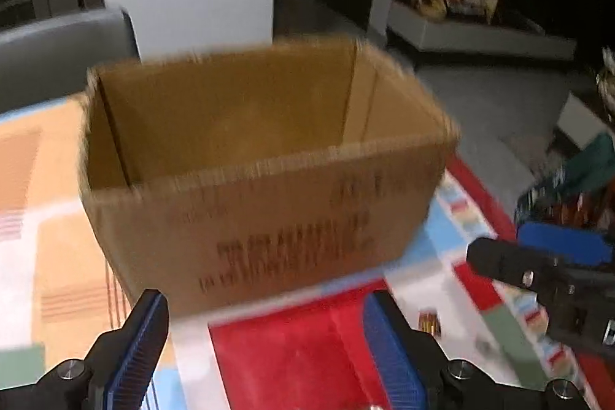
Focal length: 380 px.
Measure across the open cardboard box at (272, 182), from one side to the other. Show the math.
Real size: about 20.3 cm
Edges: (253, 47), (288, 293)
Size in pixels = sqrt((288 - 253)^2 + (293 - 47)^2) = 248 px
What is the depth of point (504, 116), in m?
1.921
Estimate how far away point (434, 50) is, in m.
2.092
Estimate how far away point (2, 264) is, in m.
0.315
